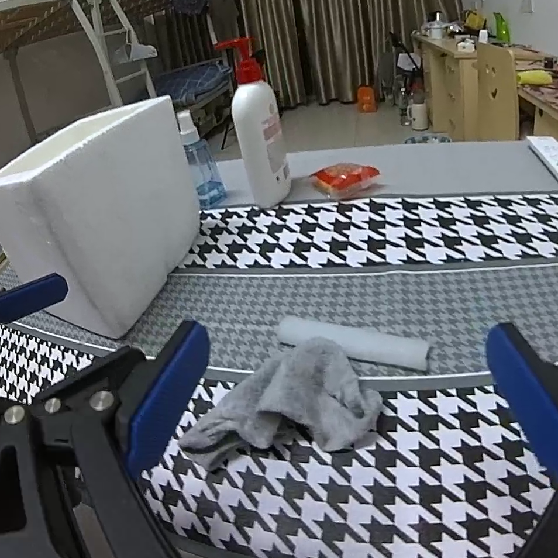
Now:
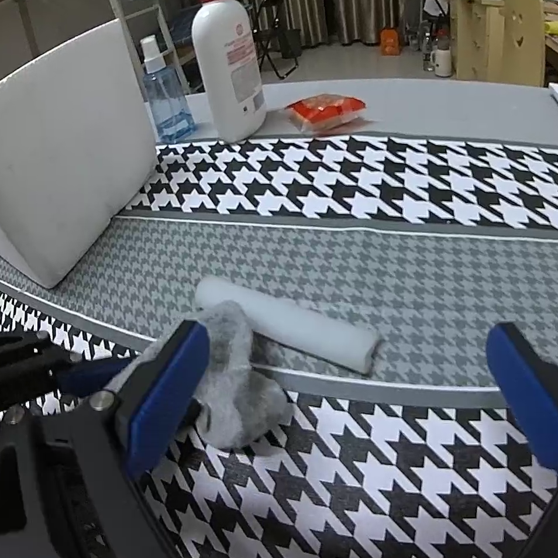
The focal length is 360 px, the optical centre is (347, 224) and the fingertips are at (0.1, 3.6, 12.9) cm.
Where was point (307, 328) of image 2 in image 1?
[375, 345]
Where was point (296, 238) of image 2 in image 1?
[348, 283]
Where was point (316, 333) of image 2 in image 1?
[383, 348]
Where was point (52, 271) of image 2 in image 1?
[122, 323]
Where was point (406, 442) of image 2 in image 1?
[464, 412]
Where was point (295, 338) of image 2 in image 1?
[367, 354]
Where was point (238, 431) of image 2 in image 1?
[350, 434]
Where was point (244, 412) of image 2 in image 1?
[350, 419]
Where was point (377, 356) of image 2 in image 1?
[430, 358]
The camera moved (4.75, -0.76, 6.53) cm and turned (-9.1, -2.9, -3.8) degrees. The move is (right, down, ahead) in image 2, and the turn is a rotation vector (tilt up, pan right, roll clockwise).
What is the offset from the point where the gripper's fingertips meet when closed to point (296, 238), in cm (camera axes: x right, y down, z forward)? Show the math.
In image 1: (348, 283)
Lens distortion: small
With the camera's turn undone = (348, 283) rotated by (9.1, 2.9, 3.8) degrees = (364, 226)
Disparity in x = 364 - 296 = 68 px
Pixels from centre = 364 - 347 = 17 px
Depth = (focal length * move right - pixels from centre * move ahead) / disparity = (360 * 4.75 - 17 * 6.53) / 68 = (1710 - 111.01) / 68 = 1598.99 / 68 = 23.5 cm
Right of the camera = (x - centre x) * depth / focal length = (296 - 347) * 23.5 / 360 = -3.3 cm
Down from the camera = (y - centre y) * depth / focal length = (238 - 224) * 23.5 / 360 = 0.9 cm
From the fingertips = (right, down, depth) - fingertips = (-3.3, 0.9, 23.5) - (0.1, 3.6, 12.9) = (-3.4, -2.7, 10.6) cm
Between the fingers? no
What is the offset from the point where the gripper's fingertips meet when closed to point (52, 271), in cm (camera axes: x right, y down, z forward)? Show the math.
In image 1: (122, 323)
Lens distortion: too large to triangulate
Depth ≈ 21.1 cm
Right of the camera ≈ -23.2 cm
Down from the camera ≈ 3.8 cm
From the fingertips = (right, down, depth) - fingertips = (-23.2, 3.8, 21.1) - (0.1, 3.6, 12.9) = (-23.3, 0.2, 8.2) cm
Between the fingers? no
